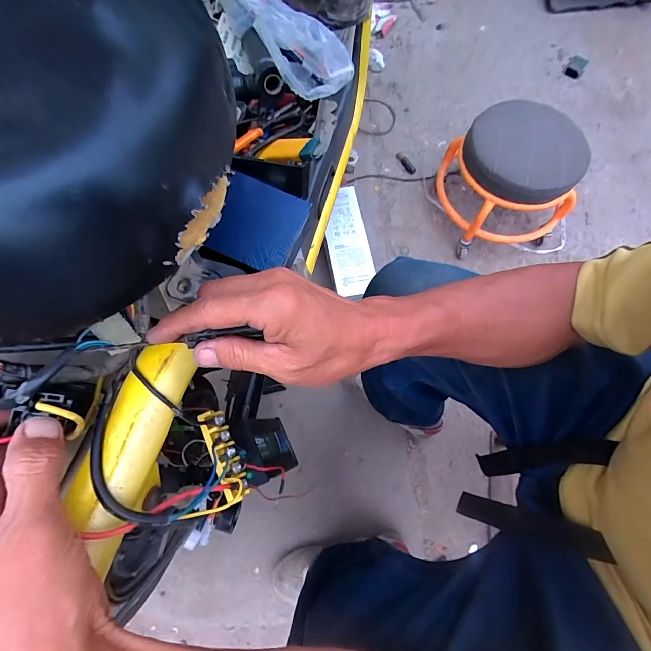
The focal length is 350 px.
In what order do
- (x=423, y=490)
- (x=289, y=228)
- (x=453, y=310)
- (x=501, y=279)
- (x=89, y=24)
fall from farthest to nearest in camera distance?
1. (x=423, y=490)
2. (x=289, y=228)
3. (x=501, y=279)
4. (x=453, y=310)
5. (x=89, y=24)

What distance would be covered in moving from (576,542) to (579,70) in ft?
4.893

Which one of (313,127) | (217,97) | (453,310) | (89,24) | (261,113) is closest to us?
(89,24)

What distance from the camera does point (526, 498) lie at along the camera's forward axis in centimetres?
40.4

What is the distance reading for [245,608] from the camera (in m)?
0.693

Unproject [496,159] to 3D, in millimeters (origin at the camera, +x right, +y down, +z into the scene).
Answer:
(367, -355, 744)

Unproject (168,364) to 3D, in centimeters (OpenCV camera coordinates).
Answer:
(-12.0, 3.0, 26.6)

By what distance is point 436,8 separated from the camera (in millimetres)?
1252

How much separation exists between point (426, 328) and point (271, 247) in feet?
0.746

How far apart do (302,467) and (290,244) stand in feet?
1.730

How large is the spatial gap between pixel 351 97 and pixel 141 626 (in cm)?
113.5

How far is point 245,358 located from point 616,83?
5.284 feet

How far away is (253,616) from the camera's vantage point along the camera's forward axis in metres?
0.692

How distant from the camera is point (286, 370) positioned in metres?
0.234

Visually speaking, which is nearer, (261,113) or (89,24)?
(89,24)

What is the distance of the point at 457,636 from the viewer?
0.305 m

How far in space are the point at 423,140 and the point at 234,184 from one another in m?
0.842

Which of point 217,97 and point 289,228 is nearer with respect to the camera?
point 217,97

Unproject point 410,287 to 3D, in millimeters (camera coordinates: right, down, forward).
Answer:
(90, -40, 369)

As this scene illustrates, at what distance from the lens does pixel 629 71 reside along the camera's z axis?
3.870 feet

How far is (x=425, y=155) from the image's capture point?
1.027 meters

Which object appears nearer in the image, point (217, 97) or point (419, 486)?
point (217, 97)

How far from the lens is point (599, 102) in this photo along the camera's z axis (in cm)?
112.7
